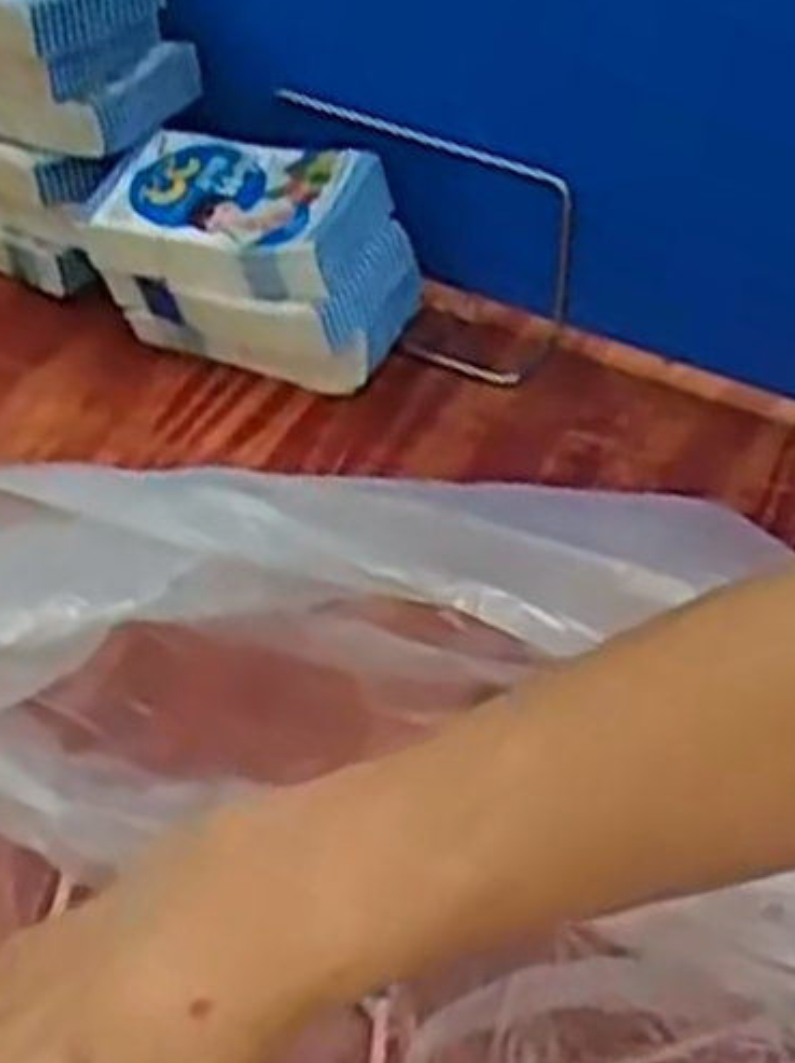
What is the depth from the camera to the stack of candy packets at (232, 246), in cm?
65.9
